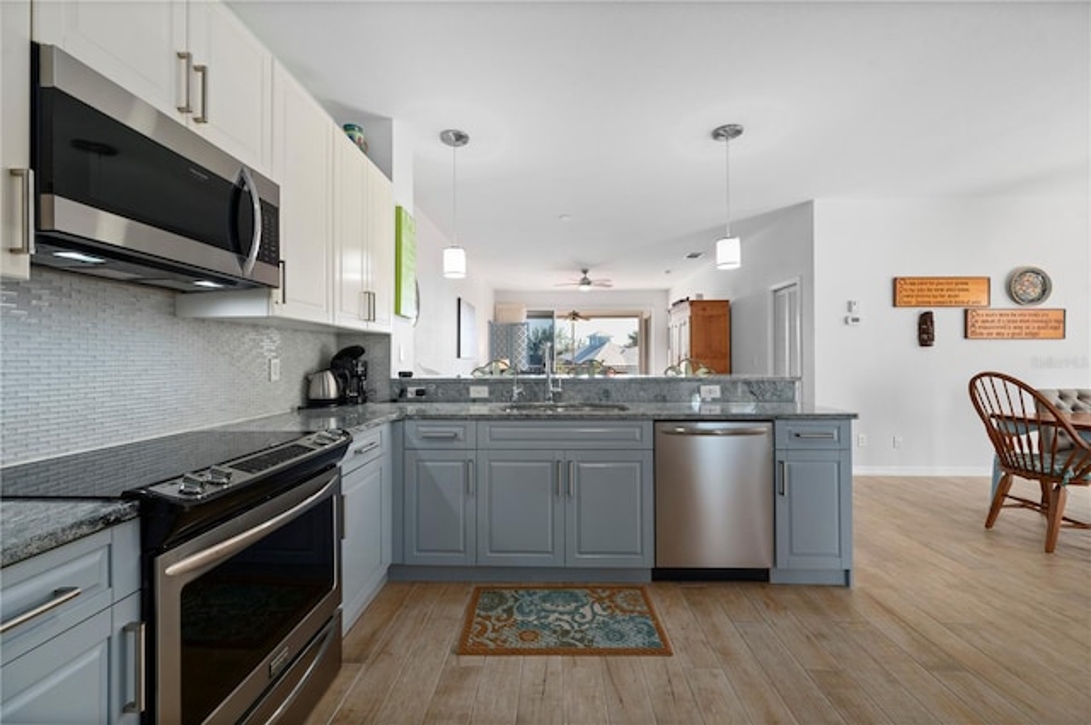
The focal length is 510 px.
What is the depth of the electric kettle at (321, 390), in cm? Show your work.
Opposite edges: (323, 369), (323, 406)
Physical size ≈ 19.0 cm
Apparent size = 406 - 369 = 37 px
Distance = focal length * physical size / apparent size = 510 * 19.0 / 37 = 261.9 cm
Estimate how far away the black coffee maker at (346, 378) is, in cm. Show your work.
Opposite edges: (348, 345), (348, 404)
Physical size ≈ 32.8 cm
Apparent size = 404 - 345 = 59 px
Distance = focal length * physical size / apparent size = 510 * 32.8 / 59 = 283.5 cm
